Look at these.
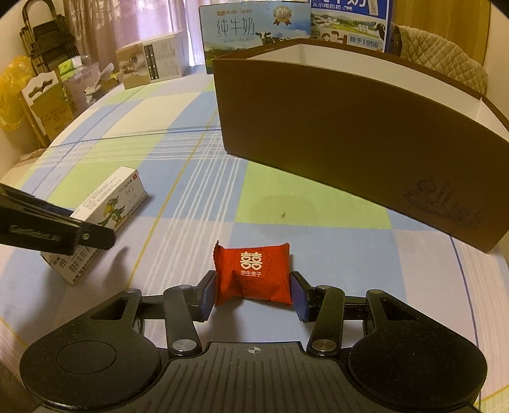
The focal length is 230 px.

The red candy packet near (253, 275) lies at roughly 133 mm from the camera.
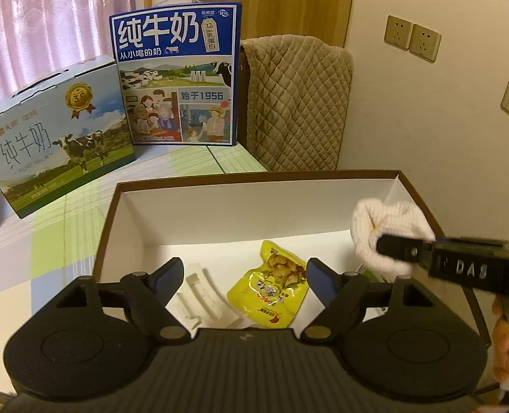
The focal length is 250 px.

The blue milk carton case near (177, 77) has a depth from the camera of 375 mm.
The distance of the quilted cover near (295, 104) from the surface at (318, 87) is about 99 mm.
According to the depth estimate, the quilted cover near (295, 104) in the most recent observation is 623 mm from the camera.
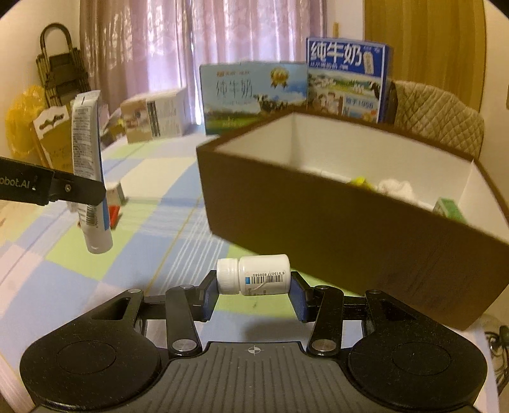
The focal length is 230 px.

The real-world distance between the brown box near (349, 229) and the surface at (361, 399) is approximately 164 mm.
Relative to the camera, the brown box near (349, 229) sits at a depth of 187 mm.
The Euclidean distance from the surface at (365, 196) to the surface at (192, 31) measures 1612 mm.
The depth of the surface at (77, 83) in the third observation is 1317 mm.
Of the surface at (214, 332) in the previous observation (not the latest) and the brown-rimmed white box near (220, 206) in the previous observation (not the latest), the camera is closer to the surface at (214, 332) in the previous observation (not the latest).
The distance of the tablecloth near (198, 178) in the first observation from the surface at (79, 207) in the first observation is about 132 mm.
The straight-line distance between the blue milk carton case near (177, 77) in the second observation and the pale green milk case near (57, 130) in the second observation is 225 mm.
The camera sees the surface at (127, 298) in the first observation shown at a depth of 80 mm.
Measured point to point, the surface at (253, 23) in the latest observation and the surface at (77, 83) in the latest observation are 1466 mm apart.
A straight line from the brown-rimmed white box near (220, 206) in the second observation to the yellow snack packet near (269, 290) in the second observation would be 110 mm long.
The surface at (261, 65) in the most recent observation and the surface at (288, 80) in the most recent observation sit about 79 mm from each other.
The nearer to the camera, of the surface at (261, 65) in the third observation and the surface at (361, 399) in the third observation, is the surface at (361, 399) in the third observation.
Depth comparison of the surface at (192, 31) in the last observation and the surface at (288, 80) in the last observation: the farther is the surface at (192, 31) in the last observation.
